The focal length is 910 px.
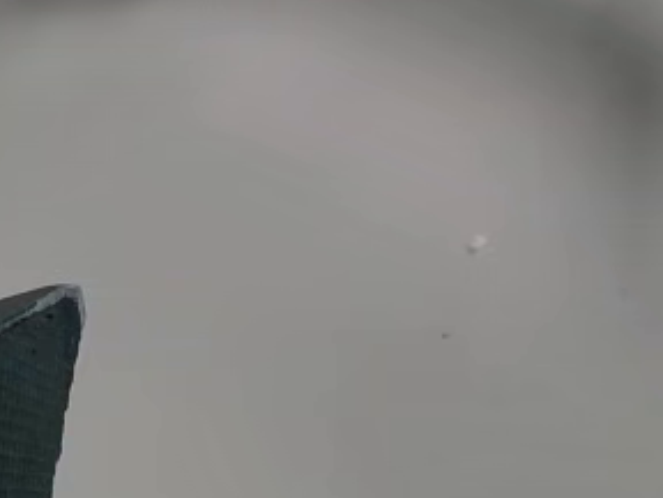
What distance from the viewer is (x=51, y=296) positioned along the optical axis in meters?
0.095

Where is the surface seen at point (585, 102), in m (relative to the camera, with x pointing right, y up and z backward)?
(0.075, 0.043, -0.270)

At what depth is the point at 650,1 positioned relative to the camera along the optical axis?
11.96 inches

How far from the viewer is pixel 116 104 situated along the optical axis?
29.8cm

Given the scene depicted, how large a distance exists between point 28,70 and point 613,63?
0.199m

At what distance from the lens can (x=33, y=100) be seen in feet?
1.009

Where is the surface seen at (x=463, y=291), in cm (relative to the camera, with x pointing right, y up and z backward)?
(3.2, -1.1, -22.4)

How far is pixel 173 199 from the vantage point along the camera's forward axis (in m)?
0.262

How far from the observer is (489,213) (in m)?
0.242

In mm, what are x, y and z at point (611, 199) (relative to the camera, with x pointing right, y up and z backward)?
(74, 13, -241)

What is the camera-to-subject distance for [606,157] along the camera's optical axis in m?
0.253

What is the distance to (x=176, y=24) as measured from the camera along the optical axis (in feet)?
1.077

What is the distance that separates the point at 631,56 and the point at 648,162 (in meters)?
0.050

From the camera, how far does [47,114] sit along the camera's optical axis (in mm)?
301
